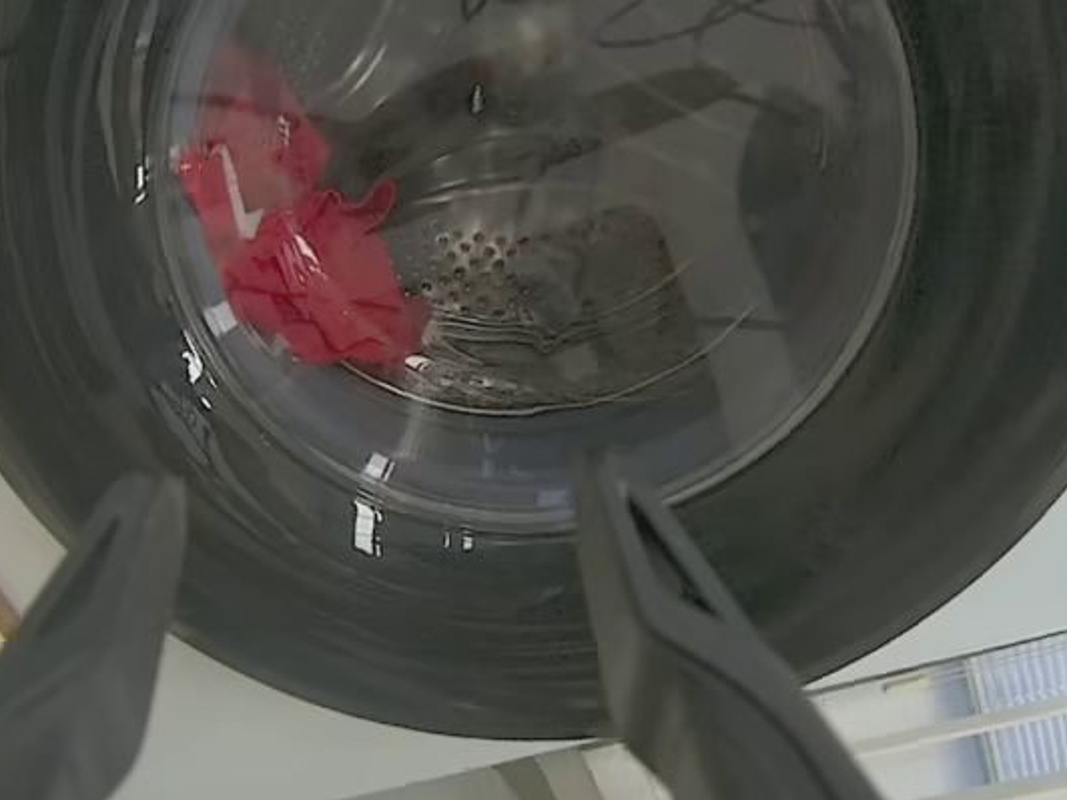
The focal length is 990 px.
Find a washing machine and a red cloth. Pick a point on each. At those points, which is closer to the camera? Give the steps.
Washing machine: pixel (347, 63), depth ≈ 39.1 cm
Red cloth: pixel (319, 299), depth ≈ 44.2 cm
Depths: 39.1 < 44.2
Answer: washing machine
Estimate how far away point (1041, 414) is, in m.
0.35
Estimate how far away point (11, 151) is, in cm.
34.7
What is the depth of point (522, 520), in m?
0.43
